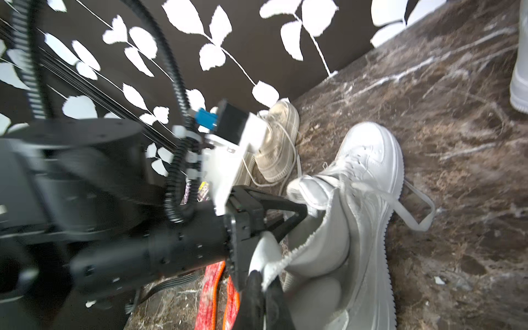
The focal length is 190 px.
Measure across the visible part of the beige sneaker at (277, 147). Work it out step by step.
Actual size ≈ 21.2 cm
Edge pixels: (268, 181), (289, 103)
Size in the image = √((289 − 268)² + (181 − 103)²) = 81 px
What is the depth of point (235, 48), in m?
0.529
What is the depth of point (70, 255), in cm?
12.5
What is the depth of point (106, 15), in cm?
51.3
